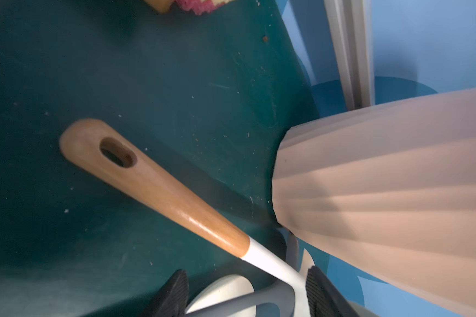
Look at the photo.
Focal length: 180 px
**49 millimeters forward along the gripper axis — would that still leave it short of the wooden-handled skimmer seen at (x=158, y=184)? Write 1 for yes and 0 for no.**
0

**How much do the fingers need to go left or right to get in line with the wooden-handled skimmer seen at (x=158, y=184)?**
48 millimeters left

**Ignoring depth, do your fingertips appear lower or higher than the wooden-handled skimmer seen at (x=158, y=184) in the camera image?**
lower

